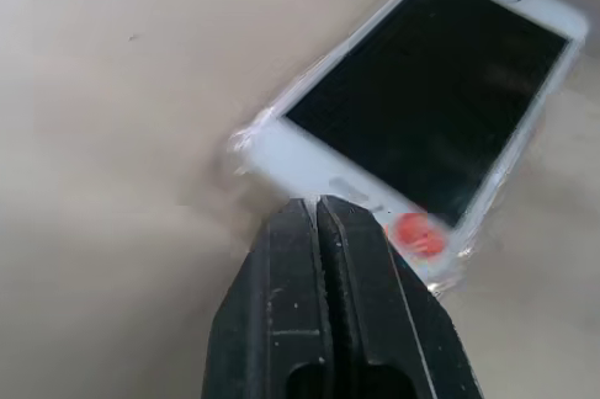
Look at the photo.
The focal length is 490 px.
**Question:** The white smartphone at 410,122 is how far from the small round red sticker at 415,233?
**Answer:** 0.034 m

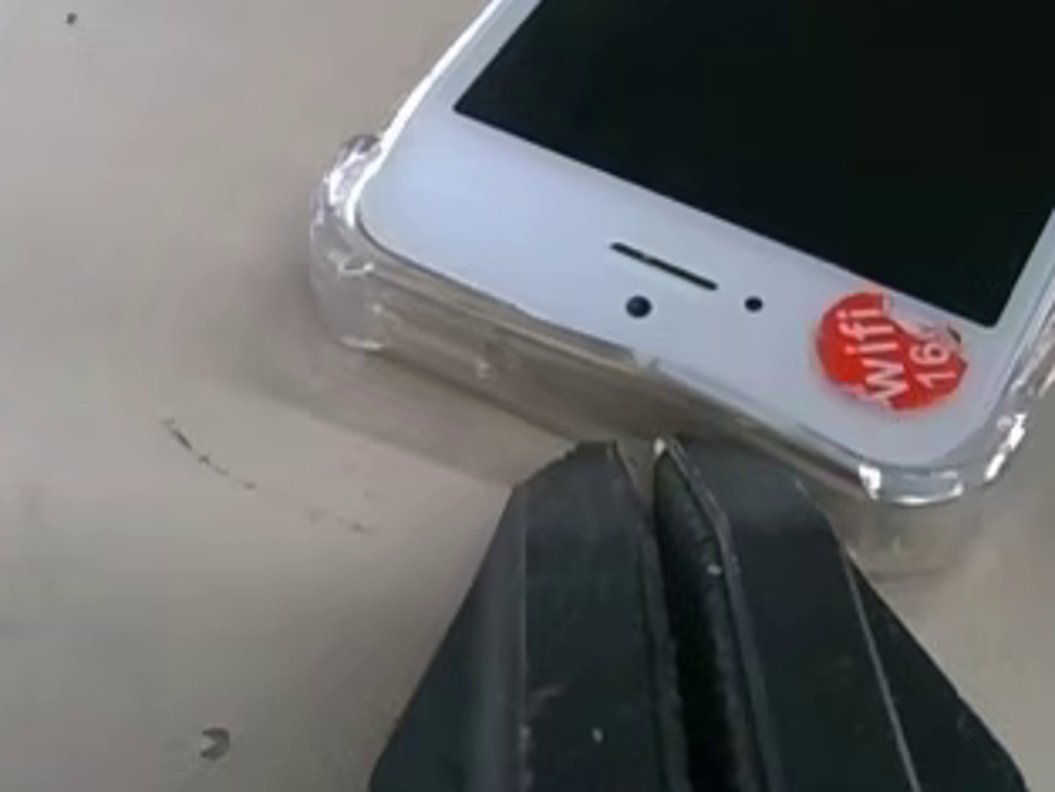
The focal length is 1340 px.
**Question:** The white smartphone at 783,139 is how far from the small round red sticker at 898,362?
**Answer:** 0.024 m

